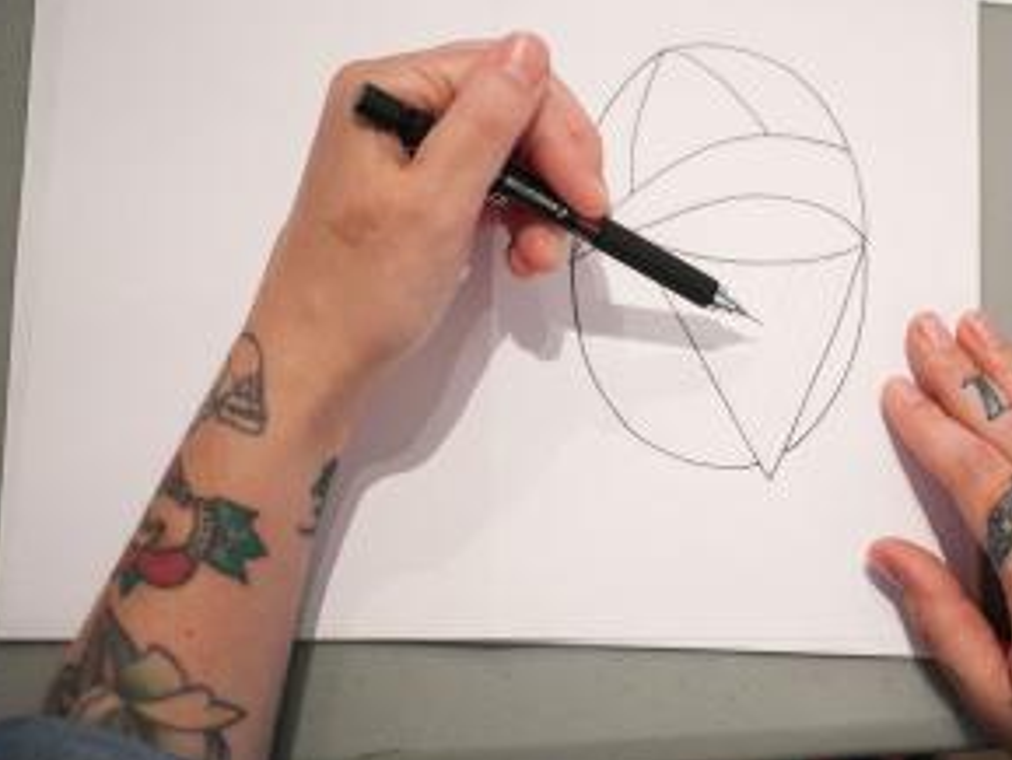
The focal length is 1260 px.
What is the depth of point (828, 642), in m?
0.364
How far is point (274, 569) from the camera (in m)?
0.336
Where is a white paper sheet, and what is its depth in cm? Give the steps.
Pixel: (506, 355)
Endpoints: (22, 250), (968, 299)
Span in the image = sqrt((968 - 22)**2 + (299 - 250)**2) = 947 px
True span ~ 28.8 cm
Depth = focal length * true span / span in the image = 1260 * 28.8 / 947 = 38.3 cm
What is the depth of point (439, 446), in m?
0.371
